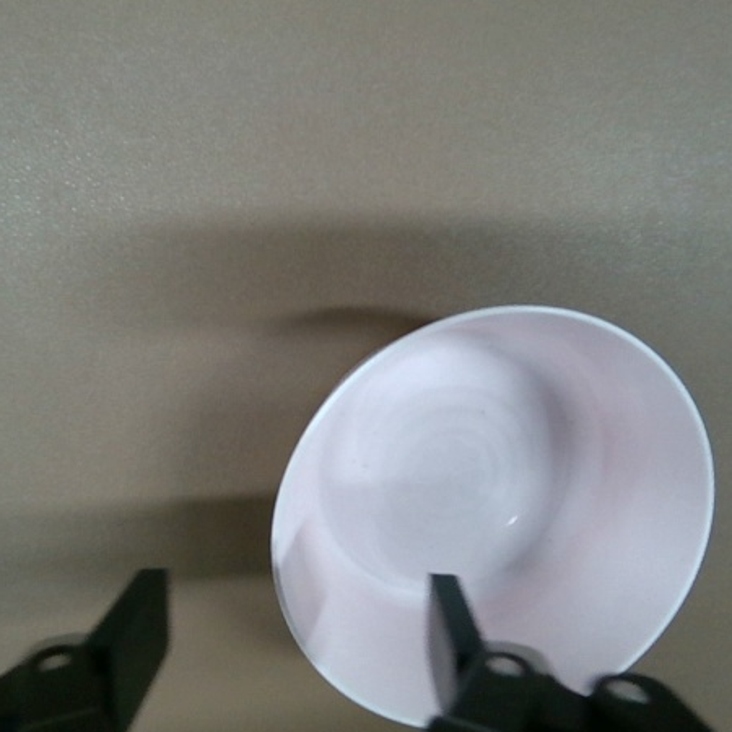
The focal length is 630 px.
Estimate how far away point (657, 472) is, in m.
0.18
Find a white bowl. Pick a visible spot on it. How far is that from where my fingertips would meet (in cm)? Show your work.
Where the fingertips would meet: at (297, 624), depth ≈ 16.4 cm
White bowl: at (518, 451), depth ≈ 19.4 cm
Ahead = object depth - fingertip depth = 19.4 - 16.4 = 3.0 cm
Right of the fingertips ≈ 6.6 cm
Down from the fingertips ≈ -4.2 cm
Distance = sqrt(ahead^2 + right^2 + down^2) = sqrt(3.0^2 + 6.6^2 + (-4.2)^2) = 8.4 cm
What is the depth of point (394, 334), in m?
0.19
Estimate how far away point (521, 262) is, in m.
0.19
